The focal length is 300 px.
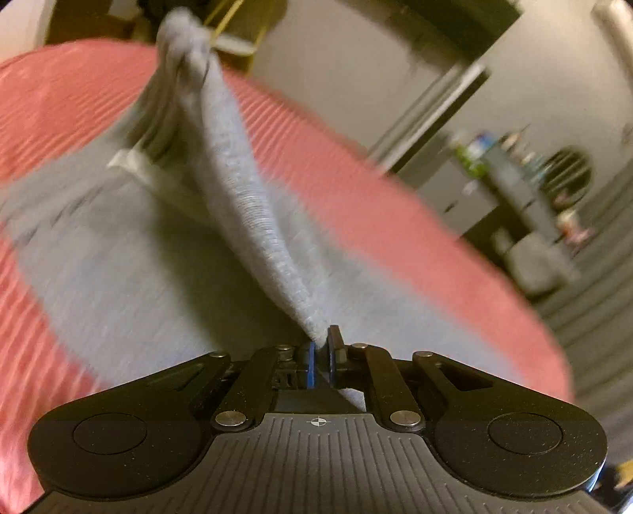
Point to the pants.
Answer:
[253,222]

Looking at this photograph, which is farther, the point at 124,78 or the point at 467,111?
the point at 467,111

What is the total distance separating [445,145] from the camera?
145.4cm

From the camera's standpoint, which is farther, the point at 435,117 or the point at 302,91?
the point at 302,91

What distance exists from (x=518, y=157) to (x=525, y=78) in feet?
1.677

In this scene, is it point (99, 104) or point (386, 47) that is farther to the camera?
point (386, 47)

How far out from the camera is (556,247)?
4.657 ft

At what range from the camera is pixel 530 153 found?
1.408 meters

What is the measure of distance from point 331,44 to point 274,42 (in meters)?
0.349

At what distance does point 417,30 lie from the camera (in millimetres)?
1261

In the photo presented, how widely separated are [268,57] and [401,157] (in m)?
1.032

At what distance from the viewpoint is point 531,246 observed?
51.90 inches

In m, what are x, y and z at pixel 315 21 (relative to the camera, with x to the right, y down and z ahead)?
(0.019, -1.402, 1.344)

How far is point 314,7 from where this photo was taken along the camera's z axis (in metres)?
1.279

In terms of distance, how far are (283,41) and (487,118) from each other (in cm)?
131.8

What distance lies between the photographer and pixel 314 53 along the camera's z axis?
148.9 cm

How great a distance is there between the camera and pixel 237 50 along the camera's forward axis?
1.304 m

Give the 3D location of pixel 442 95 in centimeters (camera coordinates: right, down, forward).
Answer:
(76.3, -96.7, 144.2)
